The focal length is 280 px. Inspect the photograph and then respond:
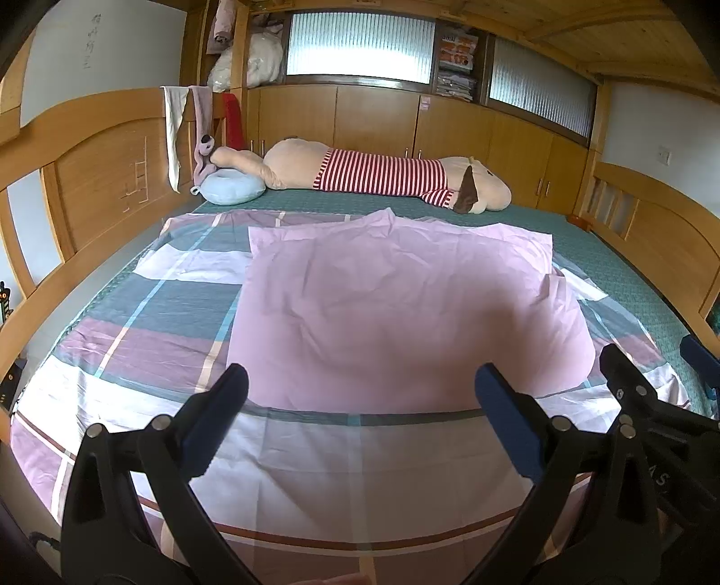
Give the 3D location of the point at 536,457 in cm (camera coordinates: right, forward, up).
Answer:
(5.1, 5.7, -4.9)

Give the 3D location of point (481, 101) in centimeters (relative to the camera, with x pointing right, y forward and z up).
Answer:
(57.9, 101.7, 89.3)

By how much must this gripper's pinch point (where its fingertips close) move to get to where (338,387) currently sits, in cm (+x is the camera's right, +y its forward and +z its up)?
(-2.6, 16.7, -7.8)

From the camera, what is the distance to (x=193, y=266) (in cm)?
54.1

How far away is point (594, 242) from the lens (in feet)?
3.221

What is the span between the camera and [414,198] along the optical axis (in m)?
1.044

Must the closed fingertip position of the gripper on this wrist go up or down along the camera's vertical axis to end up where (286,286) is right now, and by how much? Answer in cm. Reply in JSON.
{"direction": "up", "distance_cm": 3.6}

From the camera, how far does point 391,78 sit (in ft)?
3.301

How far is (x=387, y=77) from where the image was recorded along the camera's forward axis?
3.304 feet

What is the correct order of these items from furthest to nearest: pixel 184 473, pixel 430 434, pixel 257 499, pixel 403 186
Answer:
1. pixel 403 186
2. pixel 430 434
3. pixel 257 499
4. pixel 184 473

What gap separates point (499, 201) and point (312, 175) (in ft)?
2.437

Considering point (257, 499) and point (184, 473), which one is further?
point (257, 499)

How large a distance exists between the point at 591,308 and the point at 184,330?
2.965ft

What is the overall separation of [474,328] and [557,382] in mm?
164

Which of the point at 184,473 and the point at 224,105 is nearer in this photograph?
the point at 184,473

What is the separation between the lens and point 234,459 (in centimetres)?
23.6

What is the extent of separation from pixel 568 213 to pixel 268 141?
64.79 inches

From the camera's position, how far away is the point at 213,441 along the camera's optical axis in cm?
6.9

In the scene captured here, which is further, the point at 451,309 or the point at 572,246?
the point at 572,246

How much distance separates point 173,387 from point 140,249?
526mm

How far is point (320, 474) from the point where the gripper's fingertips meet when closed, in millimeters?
195

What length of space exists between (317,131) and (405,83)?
473mm

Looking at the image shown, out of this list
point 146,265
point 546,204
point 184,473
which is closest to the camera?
point 184,473

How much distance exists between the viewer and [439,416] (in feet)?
0.999

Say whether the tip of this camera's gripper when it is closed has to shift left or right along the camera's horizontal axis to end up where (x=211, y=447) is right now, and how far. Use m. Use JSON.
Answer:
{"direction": "left", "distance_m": 0.046}

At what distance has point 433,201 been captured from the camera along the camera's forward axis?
38.94 inches

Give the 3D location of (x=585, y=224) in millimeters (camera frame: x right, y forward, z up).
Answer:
(1207, 1103, 339)
